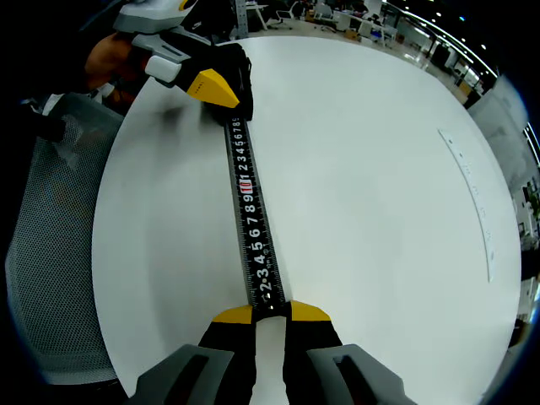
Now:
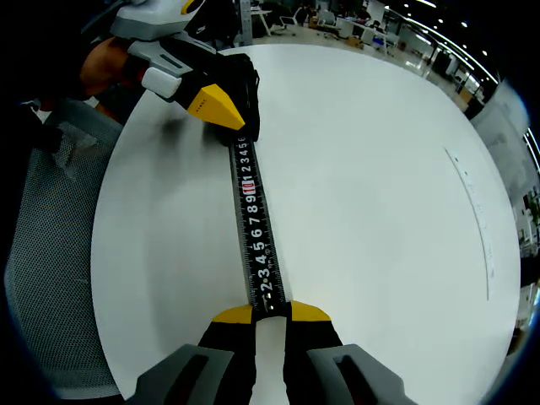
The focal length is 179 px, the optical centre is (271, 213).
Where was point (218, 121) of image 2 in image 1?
[214, 101]
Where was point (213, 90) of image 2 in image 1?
[210, 74]
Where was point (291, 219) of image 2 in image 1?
[284, 190]
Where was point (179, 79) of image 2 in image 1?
[179, 65]
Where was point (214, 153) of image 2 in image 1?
[211, 132]
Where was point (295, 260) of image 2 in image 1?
[289, 228]
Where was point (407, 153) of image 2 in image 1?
[398, 134]
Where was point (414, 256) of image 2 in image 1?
[410, 229]
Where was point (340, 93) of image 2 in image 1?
[332, 79]
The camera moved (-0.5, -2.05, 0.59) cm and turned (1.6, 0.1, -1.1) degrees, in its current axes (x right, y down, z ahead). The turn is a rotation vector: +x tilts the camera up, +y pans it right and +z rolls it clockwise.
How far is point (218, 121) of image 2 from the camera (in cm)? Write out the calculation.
Match in image 1: (214, 101)
Lens distortion: too large to triangulate
Estimated depth ≈ 12.9 cm
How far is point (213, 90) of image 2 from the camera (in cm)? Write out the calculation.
Match in image 1: (210, 74)
Lens distortion: too large to triangulate
Estimated depth ≈ 11.2 cm
